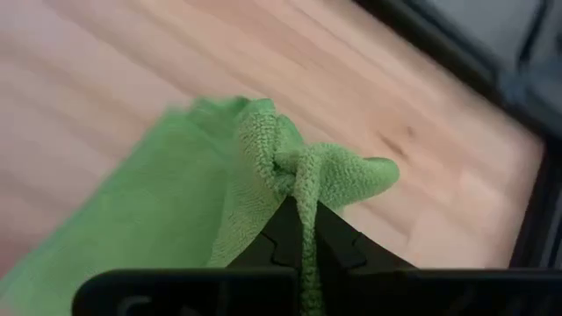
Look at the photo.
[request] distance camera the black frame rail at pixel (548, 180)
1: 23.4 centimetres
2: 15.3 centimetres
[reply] 1
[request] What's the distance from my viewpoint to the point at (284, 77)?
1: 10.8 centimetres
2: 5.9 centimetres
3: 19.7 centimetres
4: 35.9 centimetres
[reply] 3
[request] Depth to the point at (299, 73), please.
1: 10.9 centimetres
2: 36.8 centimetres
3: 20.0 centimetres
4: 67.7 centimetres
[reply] 3
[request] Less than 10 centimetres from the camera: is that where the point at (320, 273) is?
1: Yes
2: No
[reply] 1
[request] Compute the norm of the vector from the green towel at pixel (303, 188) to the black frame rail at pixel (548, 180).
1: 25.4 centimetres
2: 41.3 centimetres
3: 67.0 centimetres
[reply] 1
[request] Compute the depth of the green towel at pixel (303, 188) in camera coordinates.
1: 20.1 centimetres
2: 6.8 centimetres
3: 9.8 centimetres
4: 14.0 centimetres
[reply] 3
